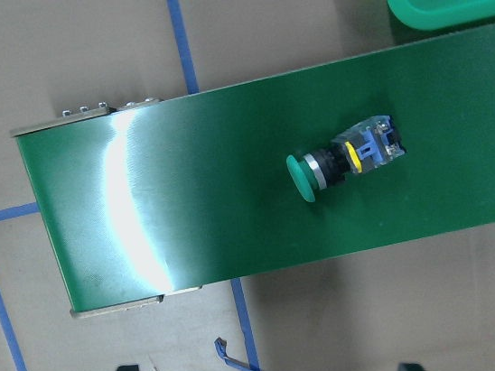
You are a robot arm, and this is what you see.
From the jaws, how far left or right is the green tray located at <419, 13>?
Answer: Should be 0.137 metres to the right.
By how much should the gripper move forward to bring its tips level with the green tray located at <419, 13>?
Answer: About 0.205 metres, forward only.
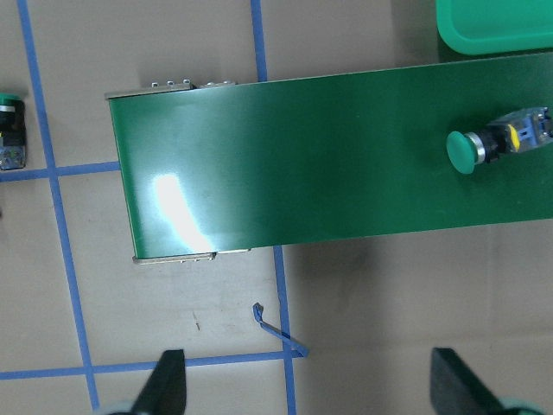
From the jaws, how far left or right is the green-capped button located at <461, 150>?
Answer: Should be 0.143 metres to the right.
By how much should the gripper move forward to bring its tips level with the green-capped button located at <461, 150>?
Answer: About 0.189 metres, forward only.
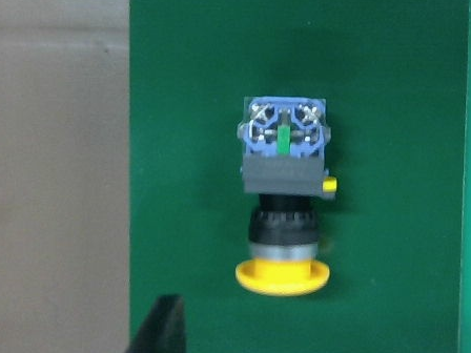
From the jaws, how far left or right is the yellow cap located at <269, 277>?
Answer: Should be 0.022 metres to the left.
By how much should the gripper move forward to bring its tips level with the yellow cap located at <269, 277>?
Answer: About 0.031 metres, forward only.
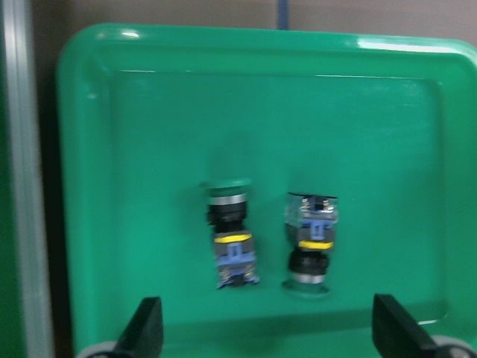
From the jaws, how far left or right is the green tray located at <358, 118>?
Answer: Should be 0.088 metres to the right.
By how much should the gripper move forward to bring its tips level with the green tray located at <358, 118>?
Answer: About 0.141 metres, forward only.
